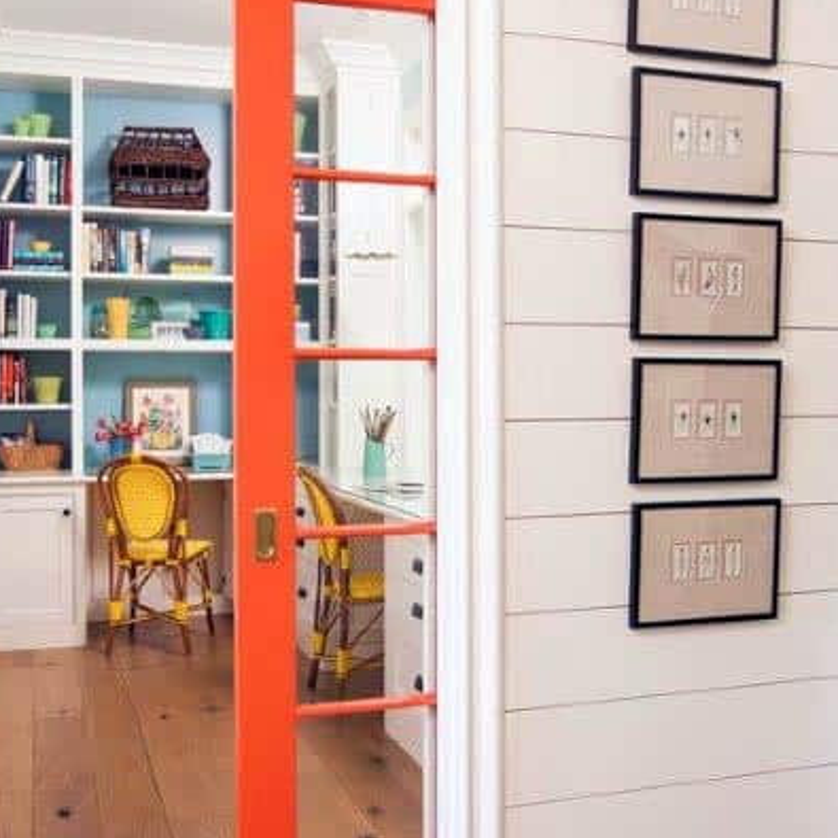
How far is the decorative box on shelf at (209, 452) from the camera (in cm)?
580.1
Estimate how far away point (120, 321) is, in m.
5.770
